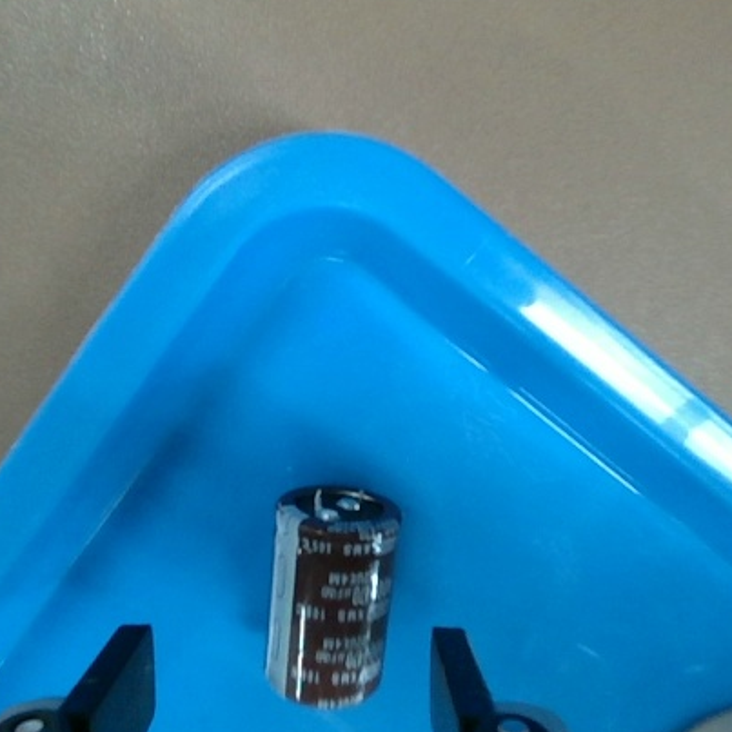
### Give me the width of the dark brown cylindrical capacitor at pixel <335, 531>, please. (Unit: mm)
27 millimeters

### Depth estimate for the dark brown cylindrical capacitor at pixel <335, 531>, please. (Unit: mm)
155 millimeters

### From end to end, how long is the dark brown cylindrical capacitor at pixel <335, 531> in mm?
52 millimeters

